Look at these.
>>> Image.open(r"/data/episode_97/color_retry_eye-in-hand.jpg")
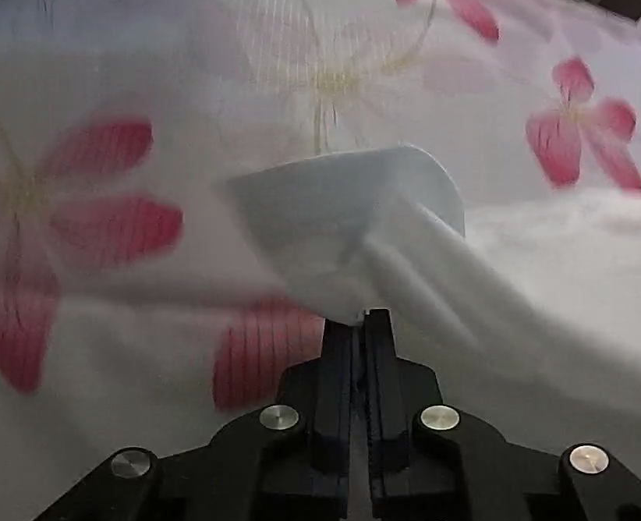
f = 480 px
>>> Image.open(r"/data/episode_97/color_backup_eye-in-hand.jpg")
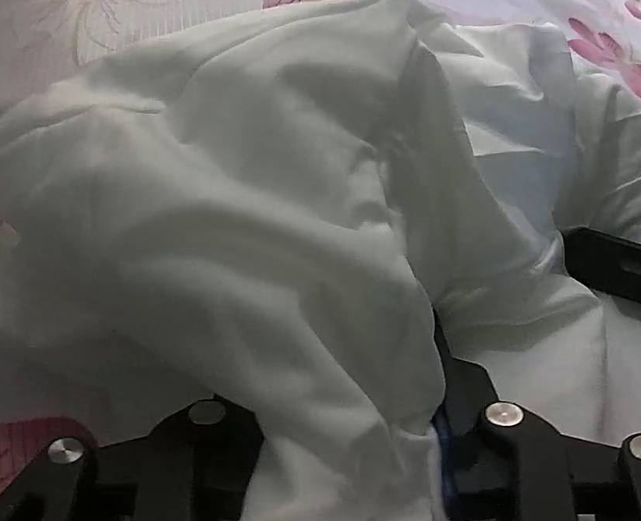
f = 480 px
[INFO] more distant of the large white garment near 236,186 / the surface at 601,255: surface at 601,255
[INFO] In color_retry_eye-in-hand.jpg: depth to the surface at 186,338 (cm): 13.2
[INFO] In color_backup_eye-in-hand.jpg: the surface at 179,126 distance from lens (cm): 8.8
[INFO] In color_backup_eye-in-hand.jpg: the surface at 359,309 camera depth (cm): 8.4
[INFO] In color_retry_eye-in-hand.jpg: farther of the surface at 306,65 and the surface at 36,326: surface at 306,65
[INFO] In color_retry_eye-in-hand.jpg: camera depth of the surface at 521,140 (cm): 19.6
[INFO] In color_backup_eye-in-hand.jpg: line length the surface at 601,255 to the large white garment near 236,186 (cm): 11.9
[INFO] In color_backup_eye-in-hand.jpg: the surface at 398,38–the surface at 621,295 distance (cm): 10.6
